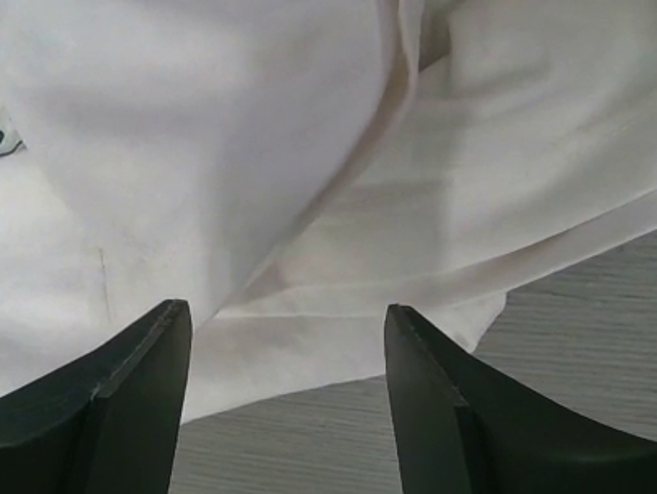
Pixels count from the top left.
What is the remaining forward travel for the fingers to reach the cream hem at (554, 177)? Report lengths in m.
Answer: 0.052m.
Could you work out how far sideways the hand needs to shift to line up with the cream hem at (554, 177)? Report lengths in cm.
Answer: I'd say 7.9cm right.
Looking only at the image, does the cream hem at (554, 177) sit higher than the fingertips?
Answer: Yes.
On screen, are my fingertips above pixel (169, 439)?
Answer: Yes.
